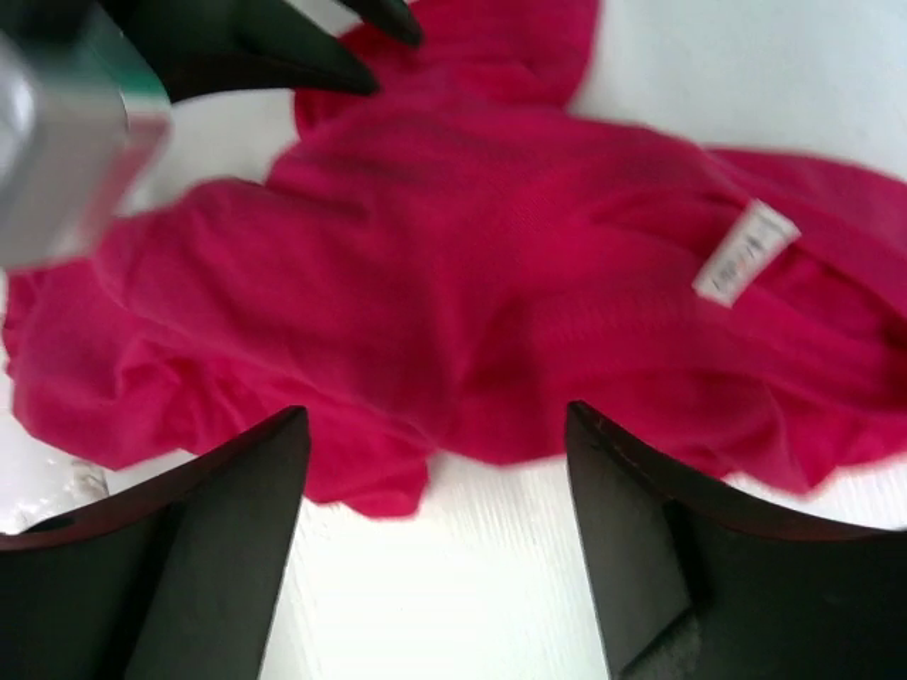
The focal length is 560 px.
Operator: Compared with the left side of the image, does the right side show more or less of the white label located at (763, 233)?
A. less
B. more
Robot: B
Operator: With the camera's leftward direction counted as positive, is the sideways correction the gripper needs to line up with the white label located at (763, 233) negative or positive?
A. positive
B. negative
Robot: B
